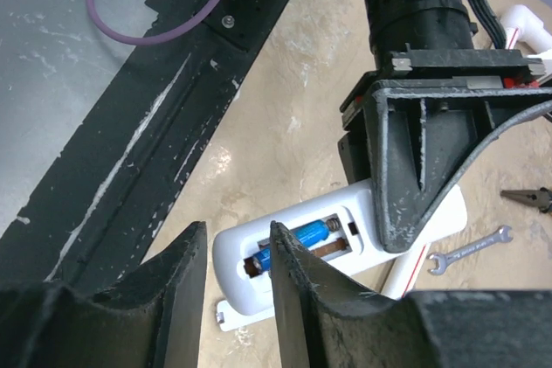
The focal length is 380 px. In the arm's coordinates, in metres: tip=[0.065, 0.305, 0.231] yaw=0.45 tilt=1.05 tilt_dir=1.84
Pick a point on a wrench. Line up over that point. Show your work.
Wrench: at (445, 259)
Going straight down, the gripper lands at: (172, 238)
Offset right in the image ≈ 0.309 m
Offset up in the image ≈ -0.023 m
Image right, in the arm's axes = (cos(yaw), sin(yaw)) = (cos(0.45), sin(0.45)) = (0.900, 0.435)
Image up, in the arm's axes = (-sin(yaw), cos(yaw)) = (-0.435, 0.900)
Move = offset right * image right + offset up * image up = 0.309 * (0.900, 0.435) + (-0.023) * (-0.435, 0.900) = (0.288, 0.114) m
New position = tip + move = (0.065, 0.305) + (0.288, 0.114) = (0.353, 0.419) m
Length of the move = sqrt(0.288^2 + 0.114^2) = 0.310 m
Lined up before the move (within 0.02 m)? 0.310 >= 0.02, so no
